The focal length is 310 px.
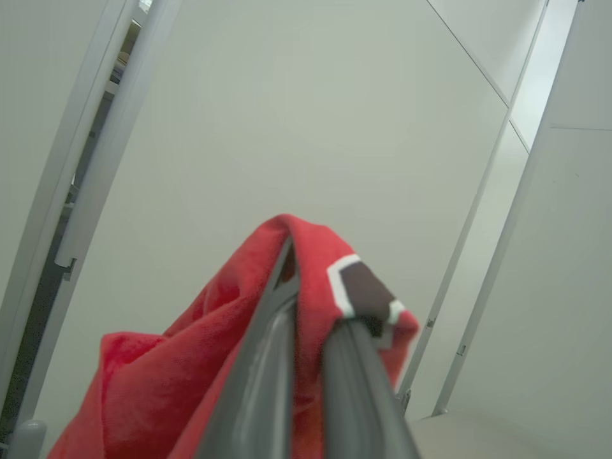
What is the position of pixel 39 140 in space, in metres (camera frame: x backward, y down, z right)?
(-0.374, -0.109, -0.326)

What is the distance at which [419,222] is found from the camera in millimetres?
923

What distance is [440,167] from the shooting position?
0.909 meters

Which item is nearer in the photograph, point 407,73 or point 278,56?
point 278,56

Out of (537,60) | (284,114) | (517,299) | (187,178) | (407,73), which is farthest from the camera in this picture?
(537,60)

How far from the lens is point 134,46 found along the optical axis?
40.7cm

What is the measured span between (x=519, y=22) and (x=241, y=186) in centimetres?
107.2

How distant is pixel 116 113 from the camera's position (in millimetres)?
415

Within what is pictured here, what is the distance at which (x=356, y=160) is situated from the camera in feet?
2.273

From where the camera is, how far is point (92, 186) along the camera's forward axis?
16.54 inches

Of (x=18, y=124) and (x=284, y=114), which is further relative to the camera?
(x=284, y=114)

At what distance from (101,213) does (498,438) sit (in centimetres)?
88.7

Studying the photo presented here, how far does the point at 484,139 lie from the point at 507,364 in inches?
27.63

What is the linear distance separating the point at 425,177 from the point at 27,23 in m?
0.854

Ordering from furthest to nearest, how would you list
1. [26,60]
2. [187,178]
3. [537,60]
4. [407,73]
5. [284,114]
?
[537,60] → [407,73] → [284,114] → [187,178] → [26,60]

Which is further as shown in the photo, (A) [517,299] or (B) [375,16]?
(A) [517,299]

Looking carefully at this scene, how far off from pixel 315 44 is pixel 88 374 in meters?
0.671

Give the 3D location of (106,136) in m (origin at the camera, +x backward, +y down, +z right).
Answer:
(-0.415, -0.124, -0.267)

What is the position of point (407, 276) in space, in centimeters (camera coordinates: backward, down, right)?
(-96.9, 14.7, 31.8)

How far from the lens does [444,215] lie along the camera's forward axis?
1002mm

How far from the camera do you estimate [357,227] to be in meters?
0.761

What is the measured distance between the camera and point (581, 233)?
2.457 feet

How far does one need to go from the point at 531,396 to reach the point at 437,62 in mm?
880
